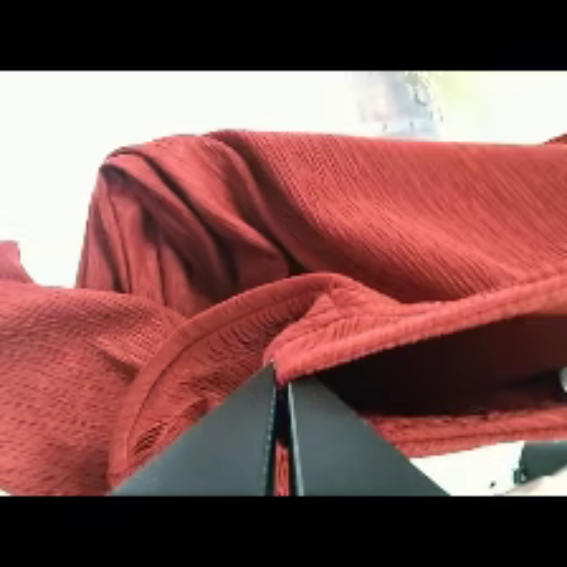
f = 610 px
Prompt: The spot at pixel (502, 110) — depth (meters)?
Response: 0.669 m

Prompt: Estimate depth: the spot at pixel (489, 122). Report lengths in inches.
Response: 25.6 in

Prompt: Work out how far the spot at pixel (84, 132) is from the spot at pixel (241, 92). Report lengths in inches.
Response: 5.0 in

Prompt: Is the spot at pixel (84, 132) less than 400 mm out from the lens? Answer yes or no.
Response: yes

